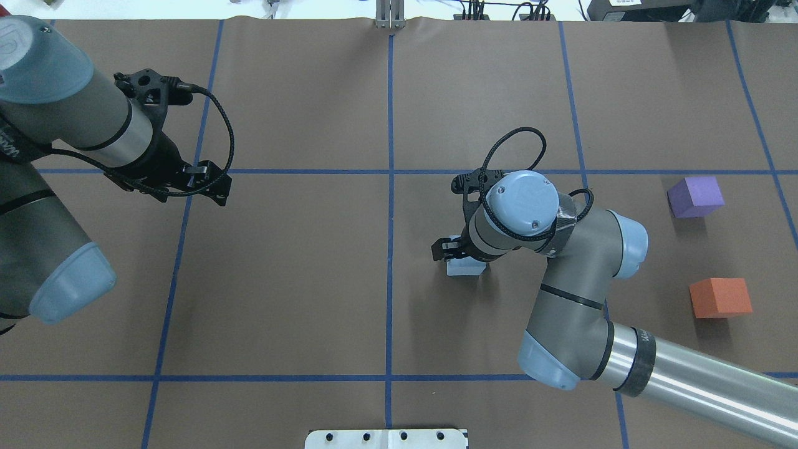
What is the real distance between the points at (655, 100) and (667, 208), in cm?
26.6
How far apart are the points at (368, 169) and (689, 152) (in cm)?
68.2
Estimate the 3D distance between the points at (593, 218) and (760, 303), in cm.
56.0
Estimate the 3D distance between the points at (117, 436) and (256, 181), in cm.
49.8
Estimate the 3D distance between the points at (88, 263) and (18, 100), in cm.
15.0
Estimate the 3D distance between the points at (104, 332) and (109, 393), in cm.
10.7
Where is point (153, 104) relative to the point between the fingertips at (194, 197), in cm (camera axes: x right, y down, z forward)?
2.1, -10.1, -14.4
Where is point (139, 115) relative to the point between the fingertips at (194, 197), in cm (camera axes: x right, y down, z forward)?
2.9, -7.8, -18.6
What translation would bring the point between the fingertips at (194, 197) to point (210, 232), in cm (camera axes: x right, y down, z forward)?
-6.0, 5.5, 19.3
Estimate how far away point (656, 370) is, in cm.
48.7
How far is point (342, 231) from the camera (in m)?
0.854
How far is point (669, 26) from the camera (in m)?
1.039
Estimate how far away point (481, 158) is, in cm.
91.2
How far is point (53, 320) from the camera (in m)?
0.406
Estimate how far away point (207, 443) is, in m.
0.714
